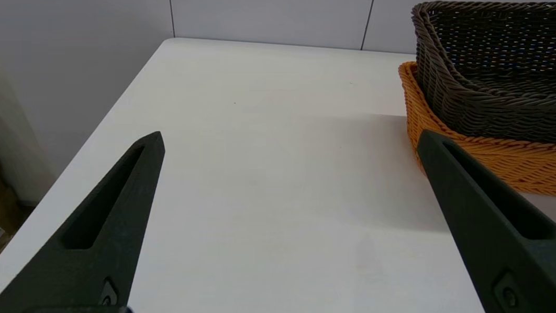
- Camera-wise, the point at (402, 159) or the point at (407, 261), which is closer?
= point at (407, 261)
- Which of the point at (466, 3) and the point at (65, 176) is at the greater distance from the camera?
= point at (466, 3)
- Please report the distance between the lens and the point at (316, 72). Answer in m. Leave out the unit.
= 0.620
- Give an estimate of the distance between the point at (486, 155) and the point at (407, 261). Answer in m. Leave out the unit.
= 0.141
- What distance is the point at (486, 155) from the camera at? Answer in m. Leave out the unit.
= 0.354
